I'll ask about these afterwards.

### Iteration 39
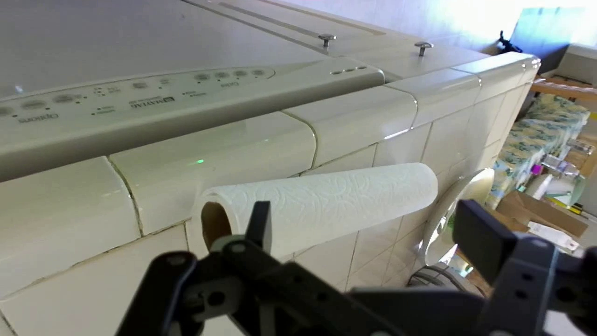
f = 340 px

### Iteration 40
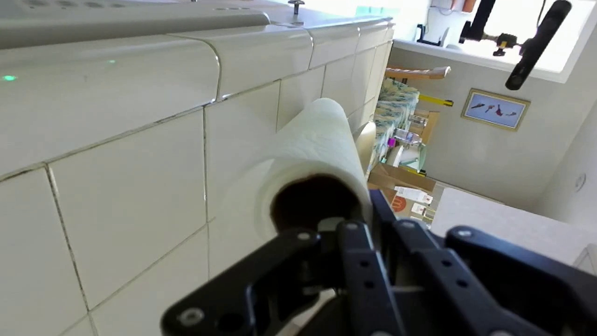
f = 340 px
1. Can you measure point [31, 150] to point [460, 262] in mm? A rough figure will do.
Approximately 180 mm.
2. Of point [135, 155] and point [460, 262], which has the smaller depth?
Point [460, 262].
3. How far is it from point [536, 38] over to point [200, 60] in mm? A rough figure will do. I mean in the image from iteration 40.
Approximately 624 mm.
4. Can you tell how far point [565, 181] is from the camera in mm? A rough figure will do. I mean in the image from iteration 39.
Approximately 1842 mm.
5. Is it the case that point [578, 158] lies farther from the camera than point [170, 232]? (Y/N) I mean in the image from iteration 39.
Y.
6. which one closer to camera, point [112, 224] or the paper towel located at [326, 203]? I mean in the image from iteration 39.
Point [112, 224].
